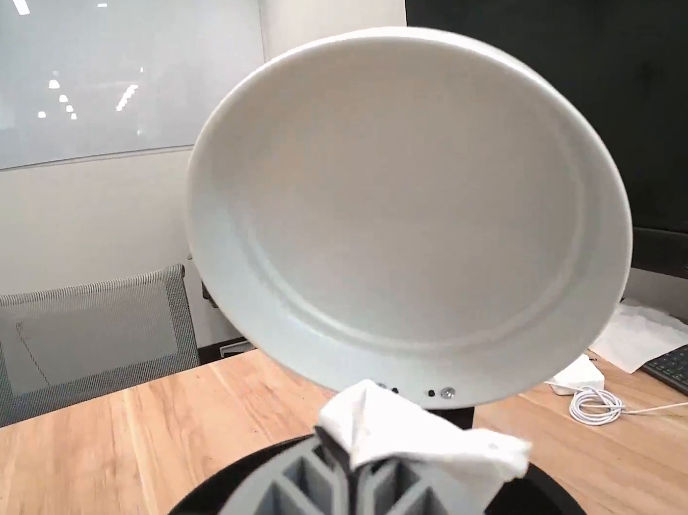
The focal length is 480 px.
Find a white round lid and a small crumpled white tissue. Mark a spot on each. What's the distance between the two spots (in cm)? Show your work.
White round lid: at (409, 220), depth ≈ 20.3 cm
Small crumpled white tissue: at (409, 432), depth ≈ 12.2 cm
Gap in the image plane ≈ 7.1 cm
Depth gap = 20.3 − 12.2 = 8.1 cm
Straight-line distance = √(gap in the image plane² + depth gap²) = √(7.1² + 8.1²) = 10.8 cm
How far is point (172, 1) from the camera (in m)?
2.185
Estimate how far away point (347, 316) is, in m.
0.253
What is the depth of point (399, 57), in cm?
13.9
